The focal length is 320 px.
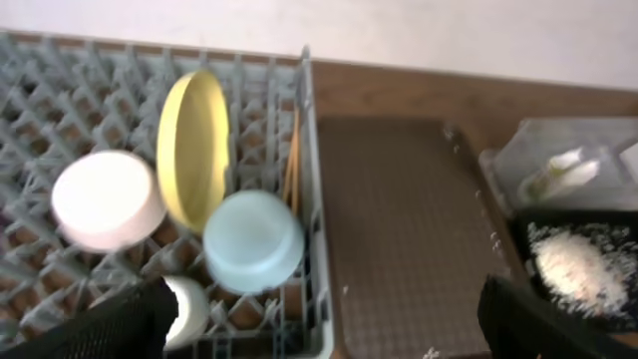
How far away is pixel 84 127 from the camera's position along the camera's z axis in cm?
46.8

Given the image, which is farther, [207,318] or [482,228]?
[482,228]

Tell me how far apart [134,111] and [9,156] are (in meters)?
0.165

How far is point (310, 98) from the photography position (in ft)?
1.525

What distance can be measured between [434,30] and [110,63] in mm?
578

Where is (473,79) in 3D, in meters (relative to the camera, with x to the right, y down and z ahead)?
(0.340, -0.227, 0.724)

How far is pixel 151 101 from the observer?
516 millimetres

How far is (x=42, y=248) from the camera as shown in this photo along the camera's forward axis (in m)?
0.386

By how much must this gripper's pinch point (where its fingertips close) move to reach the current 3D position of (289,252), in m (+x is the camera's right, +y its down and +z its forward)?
(-0.034, 0.044, 0.254)

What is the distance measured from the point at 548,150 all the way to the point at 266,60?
0.571m

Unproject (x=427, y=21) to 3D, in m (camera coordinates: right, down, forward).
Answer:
(0.201, -0.303, 0.614)

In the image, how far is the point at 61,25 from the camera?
1.855 ft

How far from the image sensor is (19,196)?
1.350 ft

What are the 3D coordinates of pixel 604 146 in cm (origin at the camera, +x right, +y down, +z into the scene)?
(57.2, -6.9, 64.8)

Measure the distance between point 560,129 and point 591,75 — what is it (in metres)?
0.330

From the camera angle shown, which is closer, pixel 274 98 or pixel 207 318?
pixel 207 318

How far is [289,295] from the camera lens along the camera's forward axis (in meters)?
0.411

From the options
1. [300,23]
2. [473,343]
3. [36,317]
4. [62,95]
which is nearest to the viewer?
[36,317]

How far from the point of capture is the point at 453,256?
0.483 m

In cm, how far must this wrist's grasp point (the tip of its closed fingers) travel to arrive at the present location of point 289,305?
33.6

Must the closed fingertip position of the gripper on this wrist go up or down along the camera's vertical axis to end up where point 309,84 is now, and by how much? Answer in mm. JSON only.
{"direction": "up", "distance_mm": 174}

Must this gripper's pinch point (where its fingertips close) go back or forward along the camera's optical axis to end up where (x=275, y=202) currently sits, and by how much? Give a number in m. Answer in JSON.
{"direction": "forward", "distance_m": 0.276}

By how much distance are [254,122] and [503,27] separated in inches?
20.68

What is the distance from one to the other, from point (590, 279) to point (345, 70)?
1.829 feet

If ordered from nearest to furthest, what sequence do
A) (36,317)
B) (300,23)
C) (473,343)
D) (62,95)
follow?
(36,317)
(473,343)
(62,95)
(300,23)

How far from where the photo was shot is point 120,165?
376mm

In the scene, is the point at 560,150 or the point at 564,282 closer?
the point at 564,282
